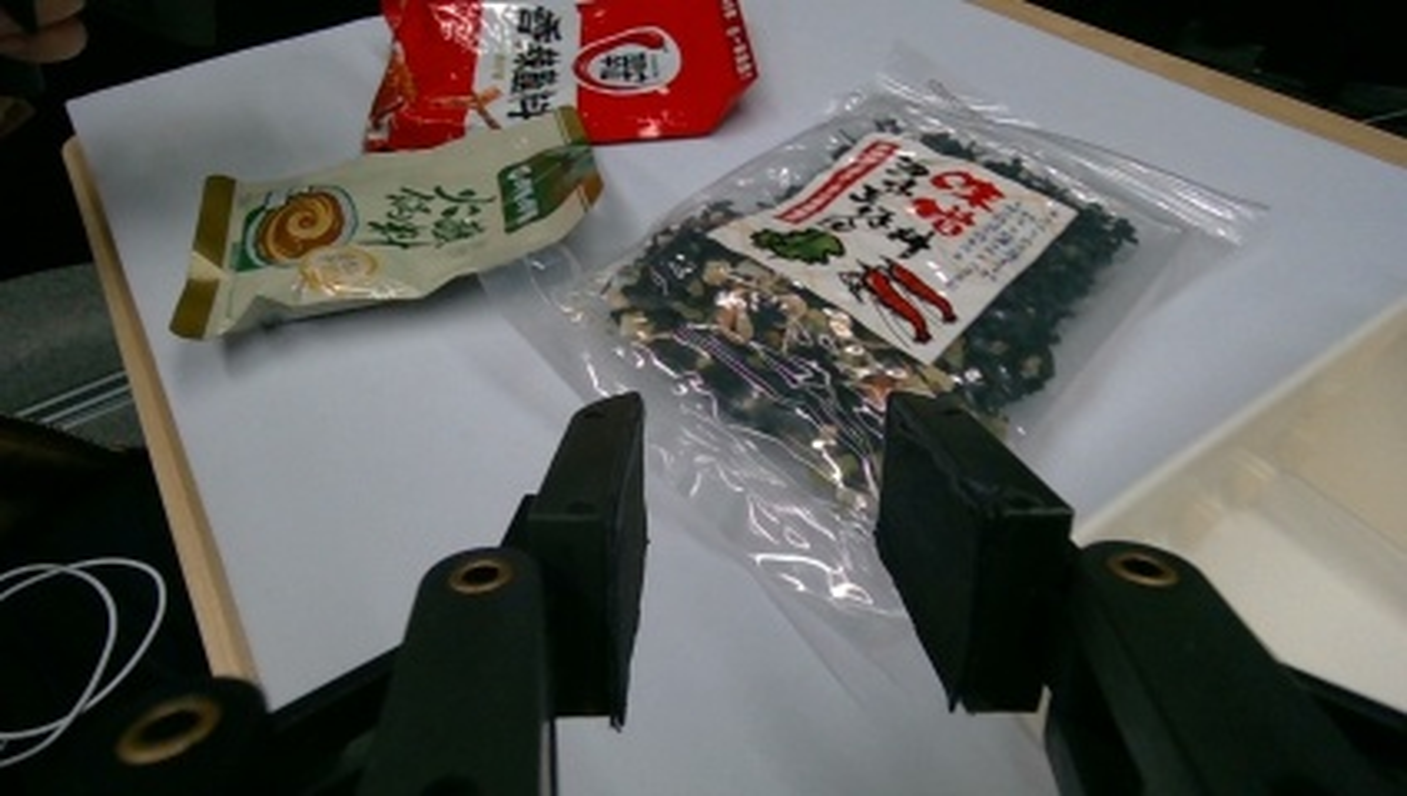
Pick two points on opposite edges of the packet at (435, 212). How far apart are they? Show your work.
Physical size: about 17.7 cm
Edge pixels: (191, 261), (598, 181)
Apparent size = sqrt((598 - 191)^2 + (261 - 181)^2) = 415 px
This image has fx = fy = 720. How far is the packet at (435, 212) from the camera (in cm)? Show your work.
Depth = focal length * physical size / apparent size = 720 * 17.7 / 415 = 30.7 cm
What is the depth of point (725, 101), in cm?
38.0
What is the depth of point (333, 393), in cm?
27.2
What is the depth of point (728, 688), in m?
0.20
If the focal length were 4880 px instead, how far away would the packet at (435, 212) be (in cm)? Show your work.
Depth = focal length * physical size / apparent size = 4880 * 17.7 / 415 = 208.1 cm
